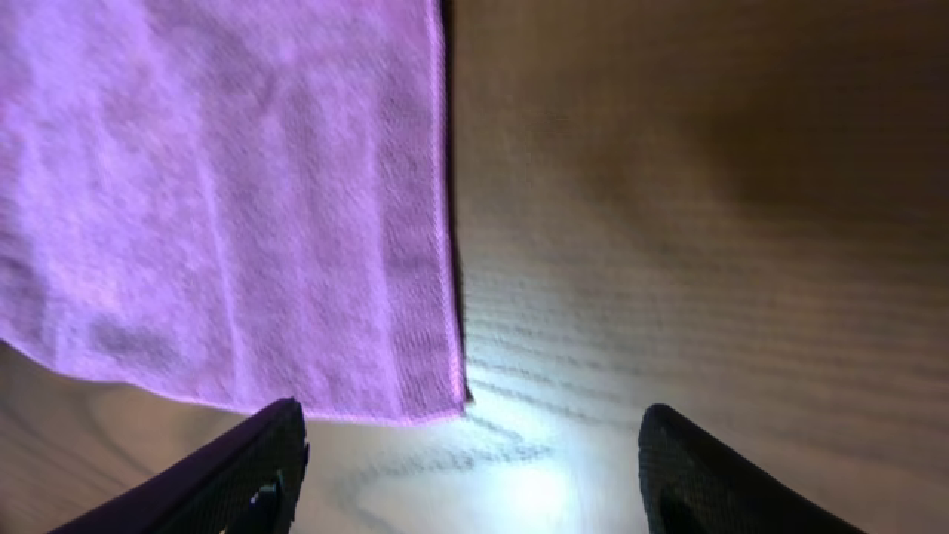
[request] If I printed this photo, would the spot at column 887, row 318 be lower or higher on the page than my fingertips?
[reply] higher
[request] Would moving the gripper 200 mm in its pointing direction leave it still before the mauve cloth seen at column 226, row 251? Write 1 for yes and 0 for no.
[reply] 0
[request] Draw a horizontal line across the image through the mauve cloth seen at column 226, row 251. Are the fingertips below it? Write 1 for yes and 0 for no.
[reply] 1
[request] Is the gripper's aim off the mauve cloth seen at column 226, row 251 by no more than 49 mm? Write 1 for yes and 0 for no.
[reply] 0
